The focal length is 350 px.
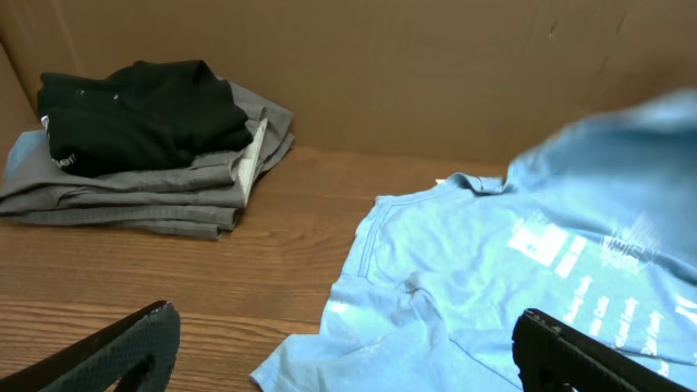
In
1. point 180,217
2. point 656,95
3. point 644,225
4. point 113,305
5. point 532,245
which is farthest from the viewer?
point 656,95

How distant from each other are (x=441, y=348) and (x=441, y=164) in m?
0.367

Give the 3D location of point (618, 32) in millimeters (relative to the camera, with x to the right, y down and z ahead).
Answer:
(392, -241, 511)

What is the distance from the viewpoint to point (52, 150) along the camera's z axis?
34.2cm

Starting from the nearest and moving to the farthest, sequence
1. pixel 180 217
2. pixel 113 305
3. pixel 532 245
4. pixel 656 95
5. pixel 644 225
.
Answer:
1. pixel 113 305
2. pixel 180 217
3. pixel 532 245
4. pixel 644 225
5. pixel 656 95

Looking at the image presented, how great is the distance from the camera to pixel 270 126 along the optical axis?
53.6 centimetres

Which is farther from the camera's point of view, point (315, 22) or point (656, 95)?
point (656, 95)

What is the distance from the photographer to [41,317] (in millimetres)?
278

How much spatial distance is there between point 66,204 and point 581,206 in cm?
62.0

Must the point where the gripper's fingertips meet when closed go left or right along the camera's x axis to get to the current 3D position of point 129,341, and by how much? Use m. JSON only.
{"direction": "left", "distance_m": 0.046}

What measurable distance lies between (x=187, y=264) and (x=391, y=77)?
393 mm

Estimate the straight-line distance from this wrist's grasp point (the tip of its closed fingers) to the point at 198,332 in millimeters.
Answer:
232

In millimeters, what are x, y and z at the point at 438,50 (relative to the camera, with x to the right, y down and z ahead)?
(132, -219, 527)

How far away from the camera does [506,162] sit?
0.623 m

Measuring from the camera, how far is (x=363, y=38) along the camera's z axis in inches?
20.41

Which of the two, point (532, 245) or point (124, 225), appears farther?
point (532, 245)

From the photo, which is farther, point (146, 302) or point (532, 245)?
point (532, 245)

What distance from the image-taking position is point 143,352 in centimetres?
7.9

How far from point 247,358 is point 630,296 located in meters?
0.375

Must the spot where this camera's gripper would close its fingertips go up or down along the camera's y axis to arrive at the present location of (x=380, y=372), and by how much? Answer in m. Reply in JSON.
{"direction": "down", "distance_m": 0.098}

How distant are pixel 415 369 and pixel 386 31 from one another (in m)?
0.446

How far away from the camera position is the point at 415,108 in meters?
0.574

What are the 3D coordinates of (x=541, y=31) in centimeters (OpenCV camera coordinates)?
(28.0, -24.2, 51.0)

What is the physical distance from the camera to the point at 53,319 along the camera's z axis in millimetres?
278

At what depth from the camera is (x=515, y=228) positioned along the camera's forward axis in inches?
17.56

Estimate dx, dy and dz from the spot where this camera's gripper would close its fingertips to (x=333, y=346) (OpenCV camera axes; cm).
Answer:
(-1.2, 8.5, 18.4)

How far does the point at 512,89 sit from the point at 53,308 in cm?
62.4
